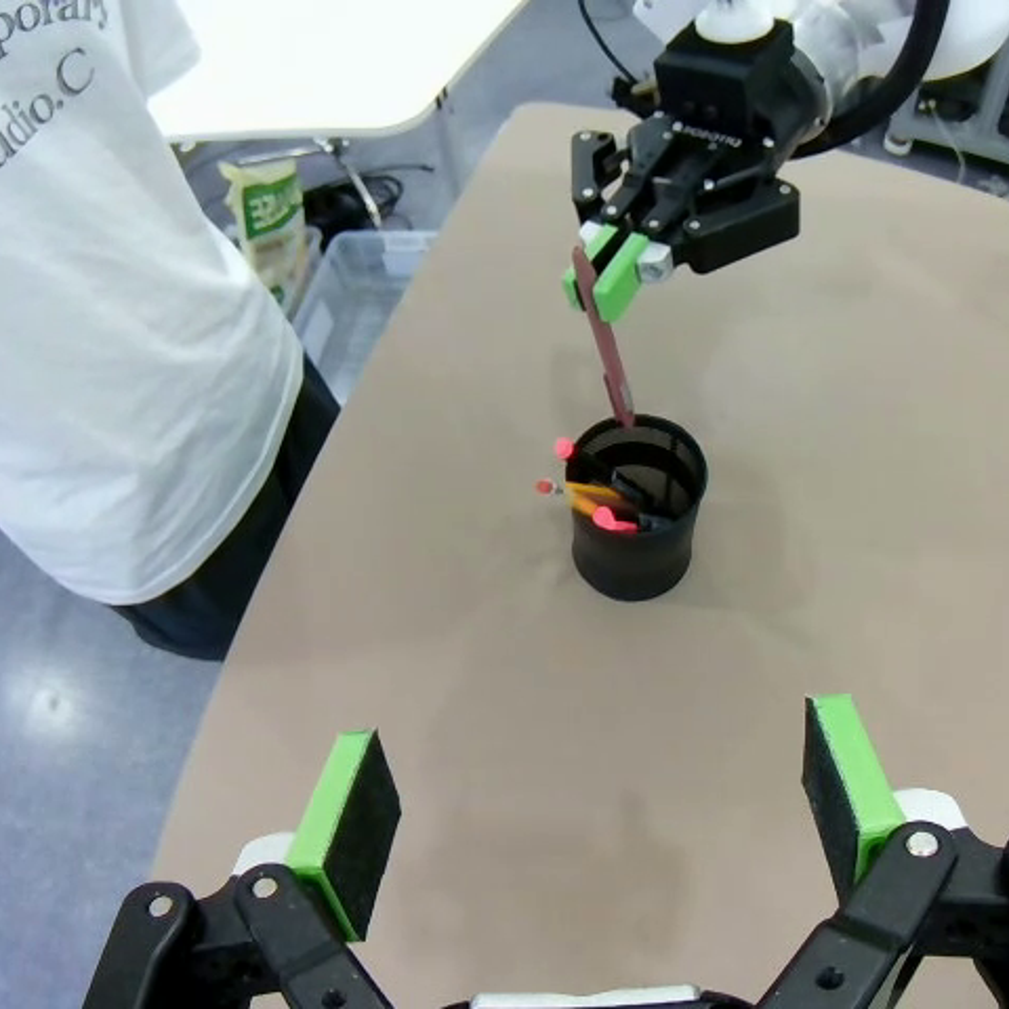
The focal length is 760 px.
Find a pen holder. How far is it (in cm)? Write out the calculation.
Pixel: (659, 467)
Edges: (633, 428), (646, 597)
Span in pixels = √((646 − 633)² + (597 − 428)²) = 169 px
True span ≈ 11.2 cm
Depth = focal length × true span / span in pixels = 760 × 11.2 / 169 = 50.4 cm
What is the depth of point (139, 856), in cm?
126.8
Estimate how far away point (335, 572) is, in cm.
52.1
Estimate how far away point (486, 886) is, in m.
0.423
